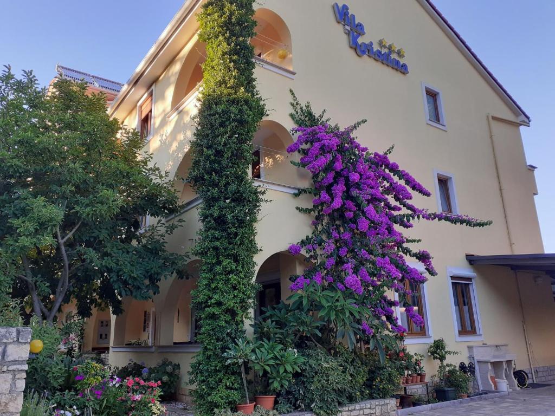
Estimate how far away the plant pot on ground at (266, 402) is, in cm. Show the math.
Edges: (255, 402), (274, 402)
True size ≈ 31.4 cm
Apparent size = 274 - 255 = 19 px
Focal length ≈ 440 px
Distance = focal length × true size / apparent size = 440 × 31.4 / 19 = 727.2 cm
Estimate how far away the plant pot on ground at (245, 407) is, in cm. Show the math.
Edges: (236, 408), (255, 405)
True size ≈ 30.1 cm
Apparent size = √((255 - 236)² + (408 - 405)²) = 19 px
Distance = focal length × true size / apparent size = 440 × 30.1 / 19 = 697.1 cm
